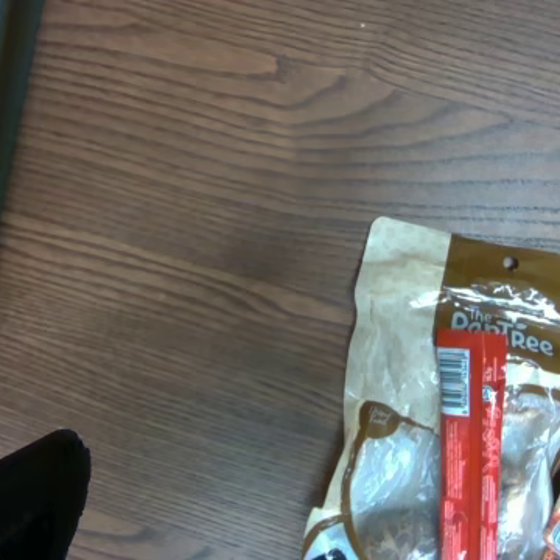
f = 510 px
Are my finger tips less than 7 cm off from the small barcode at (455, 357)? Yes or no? no
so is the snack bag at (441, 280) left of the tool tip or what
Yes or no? no
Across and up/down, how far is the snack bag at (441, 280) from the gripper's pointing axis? right: 5.0 cm, then down: 4.4 cm
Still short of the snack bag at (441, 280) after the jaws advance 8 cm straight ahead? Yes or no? yes
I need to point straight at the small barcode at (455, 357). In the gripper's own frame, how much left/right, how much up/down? right: 5.4 cm, then down: 7.1 cm
